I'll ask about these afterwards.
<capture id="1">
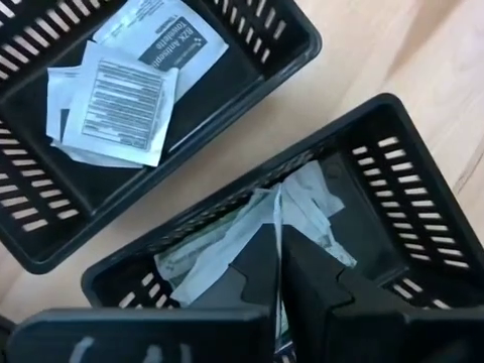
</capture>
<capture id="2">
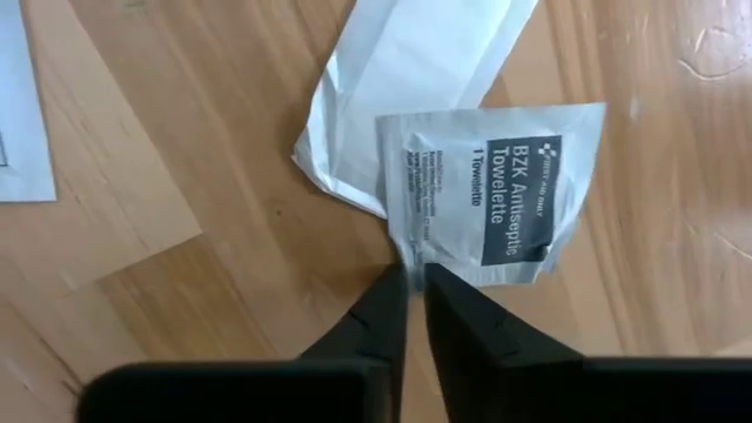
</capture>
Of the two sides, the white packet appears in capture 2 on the right.
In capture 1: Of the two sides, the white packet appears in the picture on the left.
